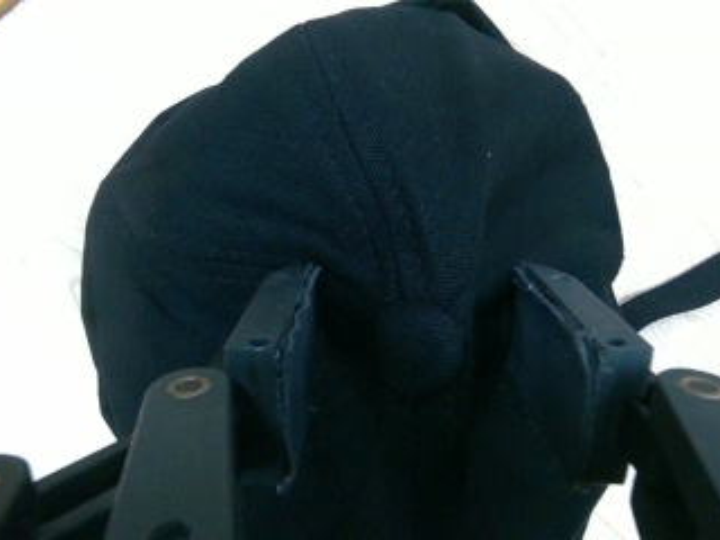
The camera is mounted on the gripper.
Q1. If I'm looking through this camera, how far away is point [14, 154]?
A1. Approx. 191 millimeters.

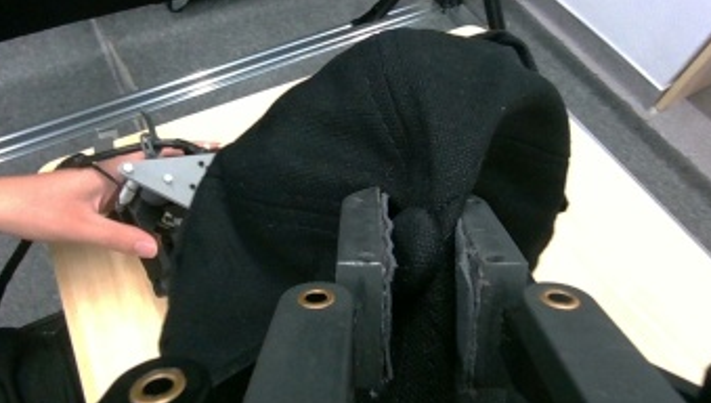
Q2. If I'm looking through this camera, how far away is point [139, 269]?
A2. Approx. 448 millimeters.

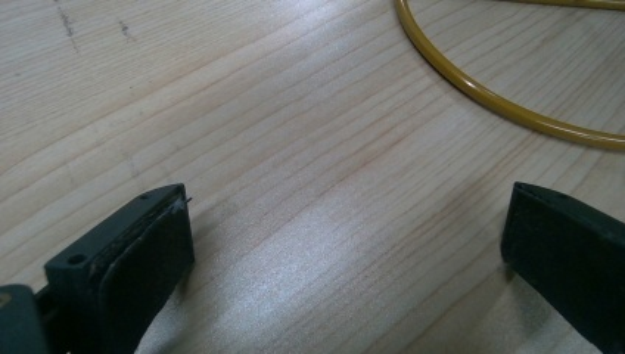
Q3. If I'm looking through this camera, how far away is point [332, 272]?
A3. Approx. 109 millimeters.

